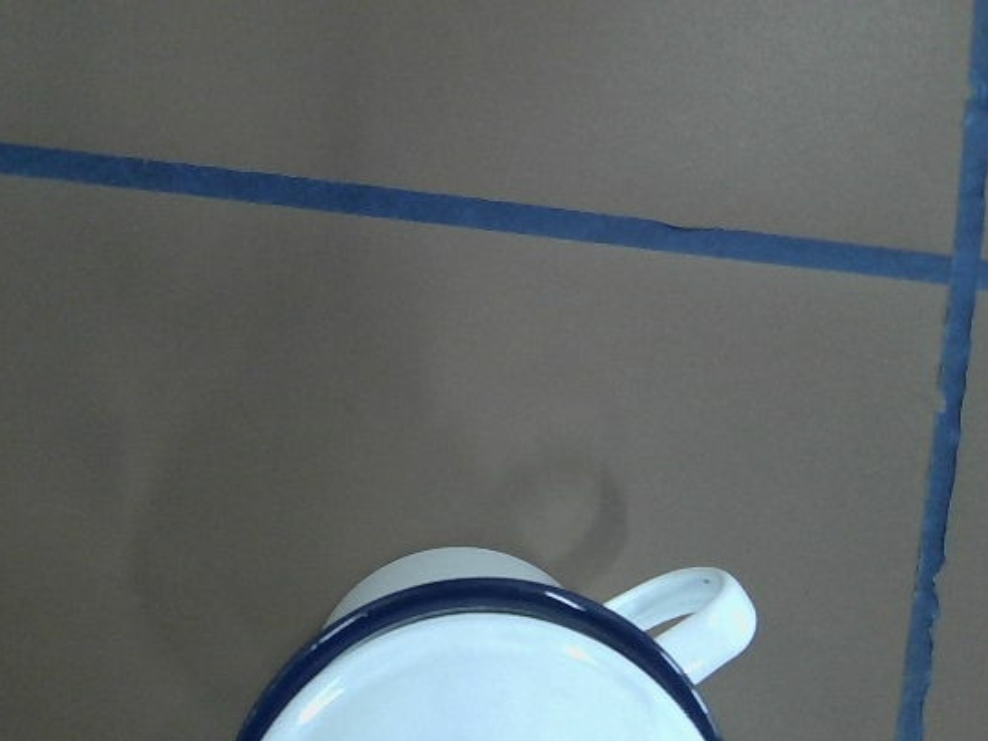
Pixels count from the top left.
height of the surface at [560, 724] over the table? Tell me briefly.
The surface at [560, 724] is 4.3 inches above the table.
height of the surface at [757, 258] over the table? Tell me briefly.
The surface at [757, 258] is 0.0 inches above the table.
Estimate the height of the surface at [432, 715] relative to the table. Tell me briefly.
Relative to the table, the height of the surface at [432, 715] is 4.3 inches.
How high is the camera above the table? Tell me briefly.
The lens's height over the table is 10.8 inches.
